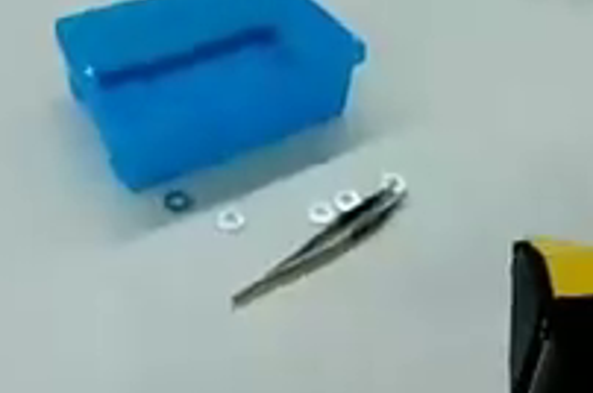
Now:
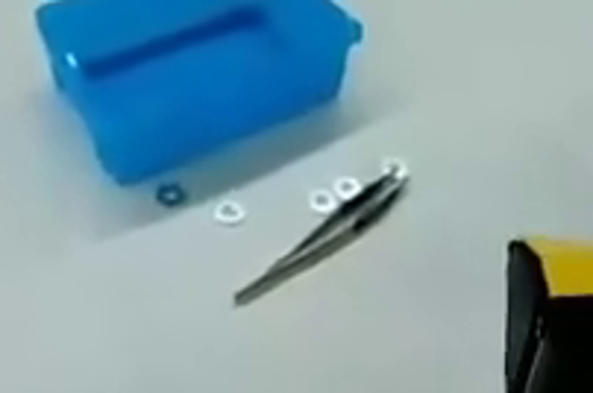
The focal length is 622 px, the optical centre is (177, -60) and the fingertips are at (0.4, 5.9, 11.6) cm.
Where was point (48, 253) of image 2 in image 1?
[56, 256]
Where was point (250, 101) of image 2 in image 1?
[258, 115]
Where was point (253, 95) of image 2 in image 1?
[261, 110]
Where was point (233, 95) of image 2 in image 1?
[241, 110]
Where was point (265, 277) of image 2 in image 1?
[262, 281]
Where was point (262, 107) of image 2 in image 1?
[269, 121]
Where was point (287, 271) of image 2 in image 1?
[283, 277]
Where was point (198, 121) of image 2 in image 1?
[207, 133]
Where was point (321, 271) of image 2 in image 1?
[317, 277]
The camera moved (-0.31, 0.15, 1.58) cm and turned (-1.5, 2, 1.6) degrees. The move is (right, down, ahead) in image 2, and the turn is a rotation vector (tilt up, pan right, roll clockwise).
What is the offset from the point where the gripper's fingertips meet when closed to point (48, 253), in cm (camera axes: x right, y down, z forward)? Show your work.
Same point in image 1: (56, 256)
Lens distortion: too large to triangulate
Depth ≈ 28.0 cm
Right of the camera ≈ -6.5 cm
Down from the camera ≈ 15.8 cm
From the fingertips = (right, down, depth) - fingertips = (-6.5, 15.8, 28.0) - (0.4, 5.9, 11.6) = (-6.9, 9.9, 16.4) cm
Would the fingertips close on that exact spot? no
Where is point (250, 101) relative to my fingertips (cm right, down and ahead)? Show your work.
Same point in image 1: (258, 115)
Lens distortion: too large to triangulate
Depth ≈ 33.4 cm
Right of the camera ≈ 4.1 cm
Down from the camera ≈ 8.9 cm
From the fingertips = (right, down, depth) - fingertips = (4.1, 8.9, 33.4) - (0.4, 5.9, 11.6) = (3.7, 3.0, 21.8) cm
Would the fingertips close on that exact spot? no
